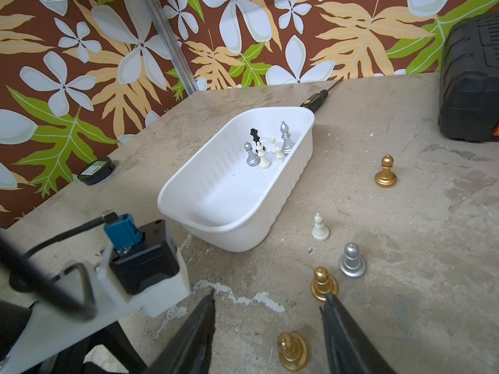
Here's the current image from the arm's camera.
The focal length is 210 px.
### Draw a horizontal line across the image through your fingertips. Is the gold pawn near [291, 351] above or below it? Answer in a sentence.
In the image, the gold pawn near [291, 351] is below the fingertips.

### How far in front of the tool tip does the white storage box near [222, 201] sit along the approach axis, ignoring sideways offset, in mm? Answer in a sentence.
Along the gripper's pointing direction, the white storage box near [222, 201] lies ahead of the fingertips by 232 mm.

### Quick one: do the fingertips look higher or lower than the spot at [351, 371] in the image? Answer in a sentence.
The fingertips are higher in the image.

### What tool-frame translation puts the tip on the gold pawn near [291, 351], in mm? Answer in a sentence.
To touch the gold pawn near [291, 351], the robot must shift its gripper 19 mm to the right, 101 mm down and 35 mm forward.

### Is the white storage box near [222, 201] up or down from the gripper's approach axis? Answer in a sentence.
In the gripper's own frame, pointing straight at the white storage box near [222, 201] requires the gripper to move down.

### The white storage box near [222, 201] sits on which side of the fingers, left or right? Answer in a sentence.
To grasp the white storage box near [222, 201], the jaws have to slide left.

